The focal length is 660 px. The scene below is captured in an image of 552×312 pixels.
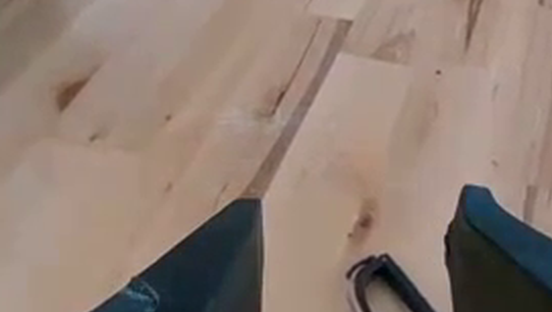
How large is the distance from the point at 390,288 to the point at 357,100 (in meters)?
0.11

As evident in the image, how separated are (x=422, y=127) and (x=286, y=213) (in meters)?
0.09

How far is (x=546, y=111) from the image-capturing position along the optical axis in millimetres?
339

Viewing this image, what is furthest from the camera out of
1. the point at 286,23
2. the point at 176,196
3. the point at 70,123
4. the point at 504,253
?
the point at 286,23

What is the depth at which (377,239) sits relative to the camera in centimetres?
29.7

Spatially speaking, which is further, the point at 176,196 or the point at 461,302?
the point at 176,196

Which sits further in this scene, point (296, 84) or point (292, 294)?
point (296, 84)

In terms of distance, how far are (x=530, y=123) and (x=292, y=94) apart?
0.13 metres

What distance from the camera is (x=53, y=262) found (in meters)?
0.30

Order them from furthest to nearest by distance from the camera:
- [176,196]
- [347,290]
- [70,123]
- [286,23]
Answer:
1. [286,23]
2. [70,123]
3. [176,196]
4. [347,290]

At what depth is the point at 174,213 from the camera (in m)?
0.32

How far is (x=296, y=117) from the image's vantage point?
0.35 metres

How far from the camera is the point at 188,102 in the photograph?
366 mm

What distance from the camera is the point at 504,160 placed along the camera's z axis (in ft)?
1.05

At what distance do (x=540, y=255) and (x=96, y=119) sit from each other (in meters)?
0.31

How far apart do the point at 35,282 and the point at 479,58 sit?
0.26 meters

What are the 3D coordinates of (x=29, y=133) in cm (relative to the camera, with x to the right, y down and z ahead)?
(-13.3, -1.2, 36.0)

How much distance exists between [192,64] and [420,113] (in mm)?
136

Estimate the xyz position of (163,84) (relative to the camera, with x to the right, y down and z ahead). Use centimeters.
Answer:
(-6.4, -4.1, 37.9)

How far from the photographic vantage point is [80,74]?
0.39 m

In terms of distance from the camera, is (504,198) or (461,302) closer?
(461,302)

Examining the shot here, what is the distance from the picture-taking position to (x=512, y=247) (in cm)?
8.5

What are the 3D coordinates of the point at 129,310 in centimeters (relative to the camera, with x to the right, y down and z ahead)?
(-1.5, 1.6, 6.9)
